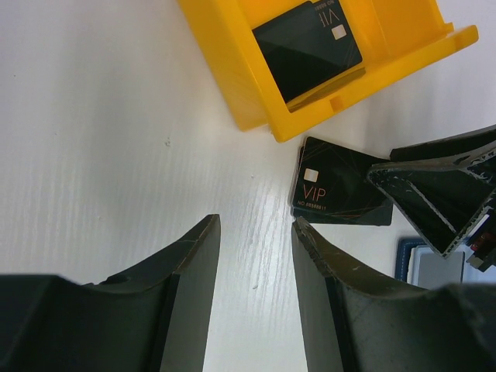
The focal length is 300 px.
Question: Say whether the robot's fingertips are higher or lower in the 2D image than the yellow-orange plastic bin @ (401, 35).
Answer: Lower.

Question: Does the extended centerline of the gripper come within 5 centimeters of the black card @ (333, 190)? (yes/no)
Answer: No.

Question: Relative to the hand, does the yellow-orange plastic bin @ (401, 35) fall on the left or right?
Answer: Right.

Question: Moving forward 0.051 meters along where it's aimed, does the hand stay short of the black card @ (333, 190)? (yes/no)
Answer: Yes.

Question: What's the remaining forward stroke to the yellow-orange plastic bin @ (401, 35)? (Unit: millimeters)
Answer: 154 millimeters.

